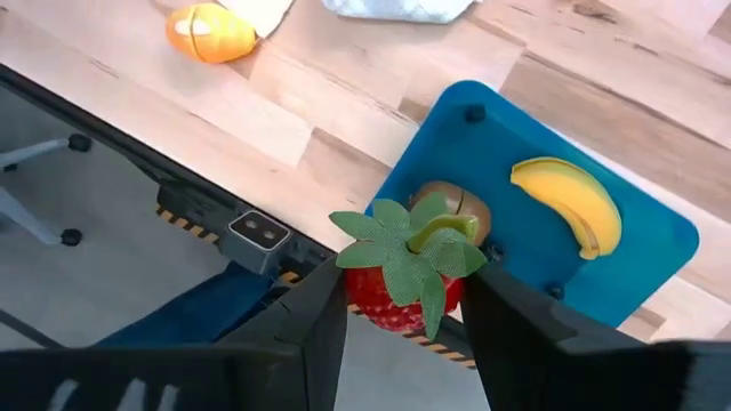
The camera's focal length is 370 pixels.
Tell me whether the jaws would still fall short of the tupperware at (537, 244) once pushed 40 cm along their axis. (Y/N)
N
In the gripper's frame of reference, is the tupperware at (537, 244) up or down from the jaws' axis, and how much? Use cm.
It's 8.3 cm down in the gripper's frame.
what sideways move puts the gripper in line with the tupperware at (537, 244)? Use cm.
I'd say 12.6 cm right.
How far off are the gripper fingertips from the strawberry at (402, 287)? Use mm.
I'd put it at 19 mm.
